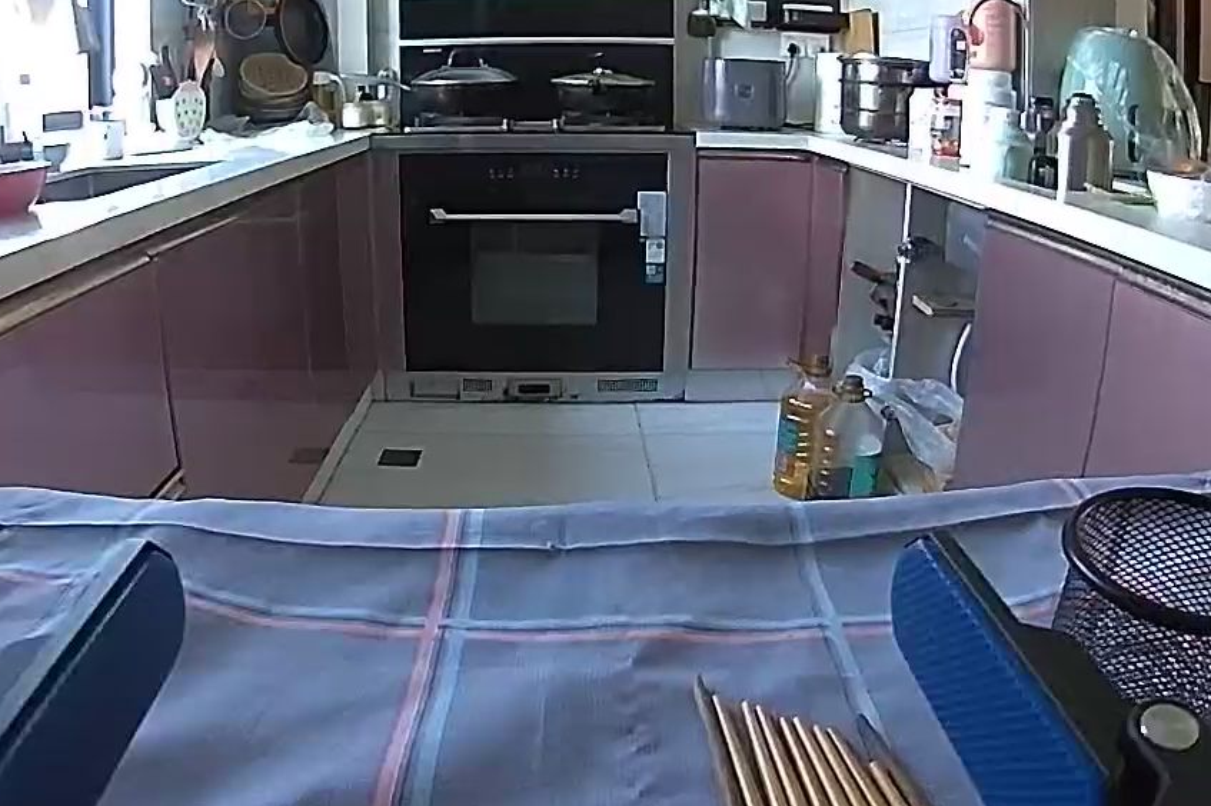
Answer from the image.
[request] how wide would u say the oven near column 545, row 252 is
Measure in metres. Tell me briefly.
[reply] Around 0.80 meters across.
